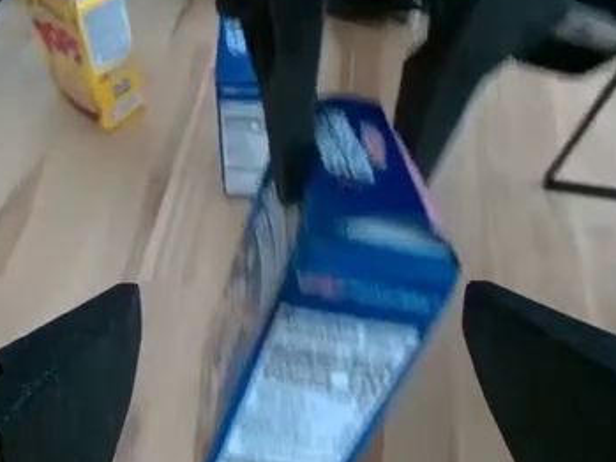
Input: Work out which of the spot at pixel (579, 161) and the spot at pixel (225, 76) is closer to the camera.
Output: the spot at pixel (225, 76)
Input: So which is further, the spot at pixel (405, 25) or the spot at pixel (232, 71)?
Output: the spot at pixel (405, 25)
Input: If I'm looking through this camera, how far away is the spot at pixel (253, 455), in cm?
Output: roughly 16.7 centimetres
